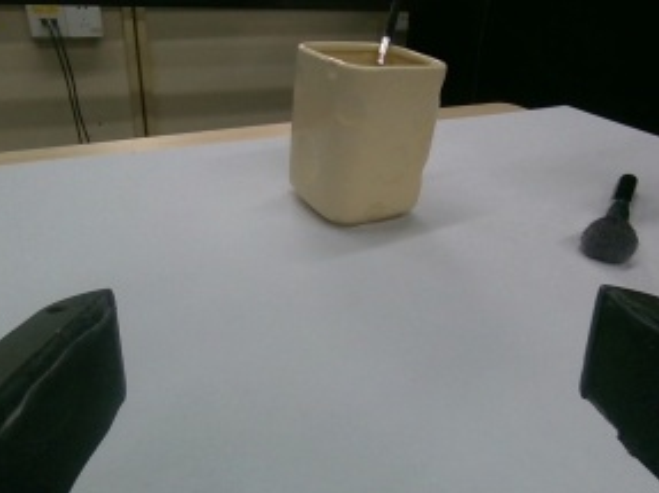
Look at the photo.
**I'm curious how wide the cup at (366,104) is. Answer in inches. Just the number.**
3.7

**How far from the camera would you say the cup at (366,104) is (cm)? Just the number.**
29.8

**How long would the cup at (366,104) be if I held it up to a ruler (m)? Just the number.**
0.134

